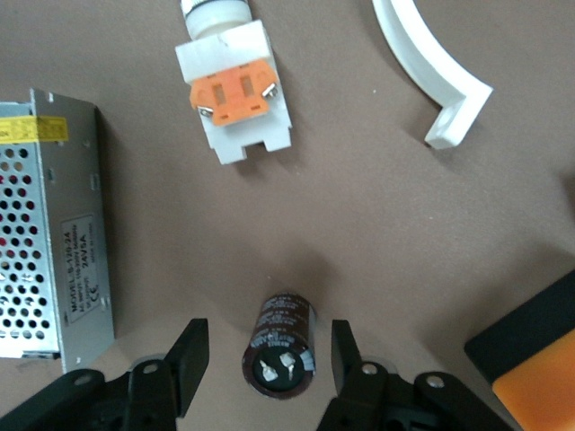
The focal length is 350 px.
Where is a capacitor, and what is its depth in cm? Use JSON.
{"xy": [280, 346], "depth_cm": 13.0}
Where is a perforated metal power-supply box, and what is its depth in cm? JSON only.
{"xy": [50, 229], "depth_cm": 14.2}
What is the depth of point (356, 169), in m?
0.166
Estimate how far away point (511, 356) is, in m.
0.160
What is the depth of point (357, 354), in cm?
12.9
